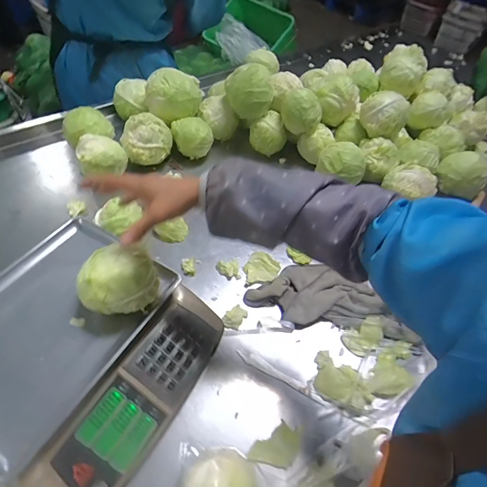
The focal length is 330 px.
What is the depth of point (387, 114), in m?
0.83
